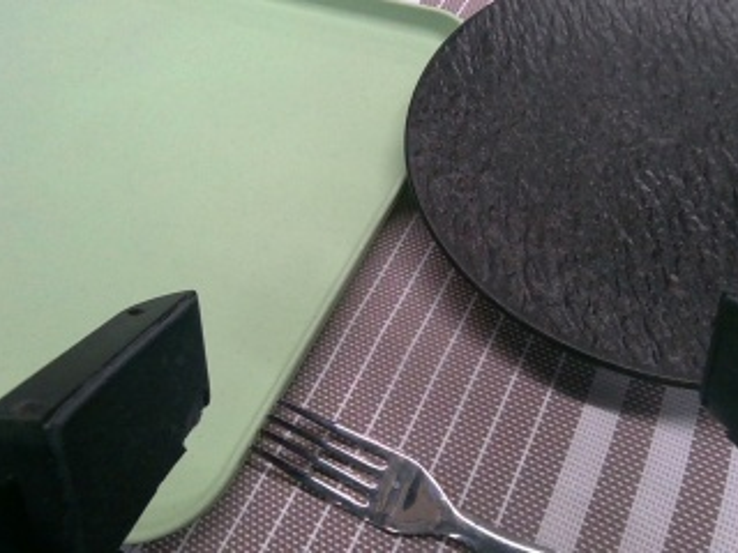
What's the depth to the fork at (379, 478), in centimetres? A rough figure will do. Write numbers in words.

seventeen centimetres

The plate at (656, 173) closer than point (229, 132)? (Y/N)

Y

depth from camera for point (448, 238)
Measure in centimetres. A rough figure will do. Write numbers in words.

eighteen centimetres

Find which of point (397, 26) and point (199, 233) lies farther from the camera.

point (397, 26)

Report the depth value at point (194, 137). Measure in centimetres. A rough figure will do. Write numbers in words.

twenty-six centimetres

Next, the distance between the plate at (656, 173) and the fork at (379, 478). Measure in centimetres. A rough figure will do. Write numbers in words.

sixteen centimetres

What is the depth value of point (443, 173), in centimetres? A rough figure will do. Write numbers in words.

twenty centimetres

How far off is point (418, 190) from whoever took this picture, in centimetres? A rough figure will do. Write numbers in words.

nineteen centimetres

